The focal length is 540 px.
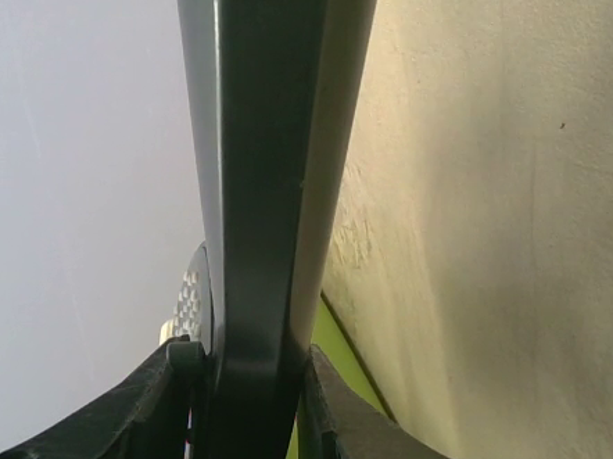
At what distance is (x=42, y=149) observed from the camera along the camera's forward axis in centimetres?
61.2

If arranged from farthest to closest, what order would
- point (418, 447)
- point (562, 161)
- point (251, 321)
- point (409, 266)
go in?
point (409, 266) > point (562, 161) > point (251, 321) > point (418, 447)

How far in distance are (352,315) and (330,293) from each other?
4.7cm

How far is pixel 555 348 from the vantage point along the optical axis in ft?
0.529

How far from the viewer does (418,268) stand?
0.242 meters

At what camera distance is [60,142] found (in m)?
0.617

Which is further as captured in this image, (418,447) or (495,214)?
(495,214)

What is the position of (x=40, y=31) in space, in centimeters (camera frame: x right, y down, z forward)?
(-30.4, -22.7, 61.3)

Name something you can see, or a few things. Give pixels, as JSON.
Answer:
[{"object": "perforated disc", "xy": [189, 302]}]

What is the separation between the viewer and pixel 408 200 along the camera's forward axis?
239mm

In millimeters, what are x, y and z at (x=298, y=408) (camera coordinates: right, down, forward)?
(-1, 32, 94)

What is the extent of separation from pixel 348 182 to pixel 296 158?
0.230m

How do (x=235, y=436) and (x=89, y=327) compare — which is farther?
(x=89, y=327)

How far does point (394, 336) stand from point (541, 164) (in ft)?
0.508

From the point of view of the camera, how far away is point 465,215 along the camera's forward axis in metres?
0.196

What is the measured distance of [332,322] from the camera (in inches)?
15.13

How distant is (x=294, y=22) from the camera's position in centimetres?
7.0

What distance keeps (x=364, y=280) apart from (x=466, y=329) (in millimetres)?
110
